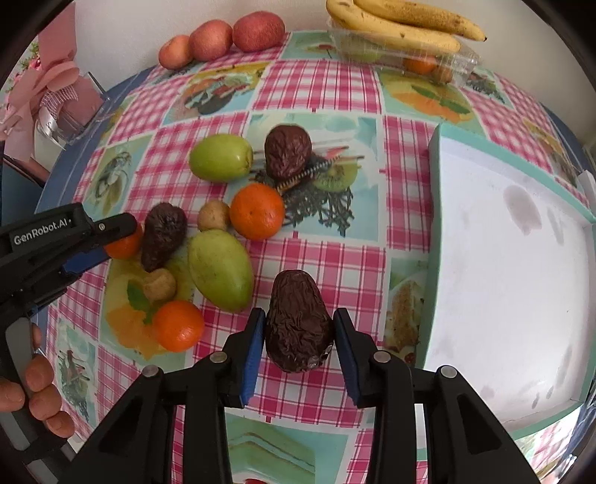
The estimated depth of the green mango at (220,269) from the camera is one hundred nineteen millimetres.
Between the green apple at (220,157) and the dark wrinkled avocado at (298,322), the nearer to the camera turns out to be the dark wrinkled avocado.
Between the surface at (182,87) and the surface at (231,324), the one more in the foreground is the surface at (231,324).
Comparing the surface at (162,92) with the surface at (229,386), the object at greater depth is the surface at (162,92).
